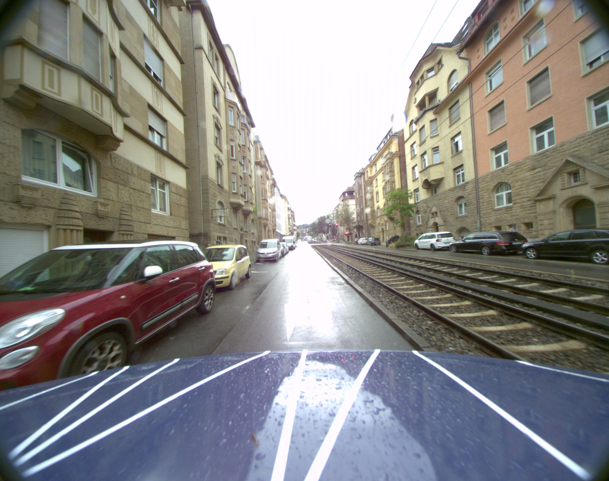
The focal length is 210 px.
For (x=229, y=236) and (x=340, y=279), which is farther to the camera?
(x=229, y=236)

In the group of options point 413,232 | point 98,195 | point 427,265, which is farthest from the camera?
point 413,232

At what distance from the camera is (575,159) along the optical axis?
12491mm

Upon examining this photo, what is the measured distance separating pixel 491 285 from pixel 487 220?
15608mm

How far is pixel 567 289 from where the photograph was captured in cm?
560

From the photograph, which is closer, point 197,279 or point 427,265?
point 197,279

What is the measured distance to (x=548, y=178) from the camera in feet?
45.8

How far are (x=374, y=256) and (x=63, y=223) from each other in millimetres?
19116

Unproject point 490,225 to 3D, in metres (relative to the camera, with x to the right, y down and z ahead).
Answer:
(16.03, -1.55, 18.54)

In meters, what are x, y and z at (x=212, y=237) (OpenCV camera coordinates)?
(-6.87, -0.42, 15.70)

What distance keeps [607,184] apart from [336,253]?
18.8 m

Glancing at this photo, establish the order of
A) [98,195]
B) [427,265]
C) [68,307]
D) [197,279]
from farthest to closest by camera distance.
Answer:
1. [427,265]
2. [98,195]
3. [197,279]
4. [68,307]

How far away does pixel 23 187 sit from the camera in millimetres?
5336

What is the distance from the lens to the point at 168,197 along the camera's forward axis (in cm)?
1098

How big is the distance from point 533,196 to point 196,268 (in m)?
21.4

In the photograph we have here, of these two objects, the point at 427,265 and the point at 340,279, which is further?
the point at 427,265

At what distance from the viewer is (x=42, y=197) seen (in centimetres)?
560

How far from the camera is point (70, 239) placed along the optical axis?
20.0 ft

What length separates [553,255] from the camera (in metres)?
9.92

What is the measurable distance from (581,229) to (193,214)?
25011 millimetres

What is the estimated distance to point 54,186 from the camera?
239 inches

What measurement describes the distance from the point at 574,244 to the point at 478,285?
6.93 m

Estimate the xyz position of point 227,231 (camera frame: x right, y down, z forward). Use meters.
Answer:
(-6.91, -1.04, 18.95)
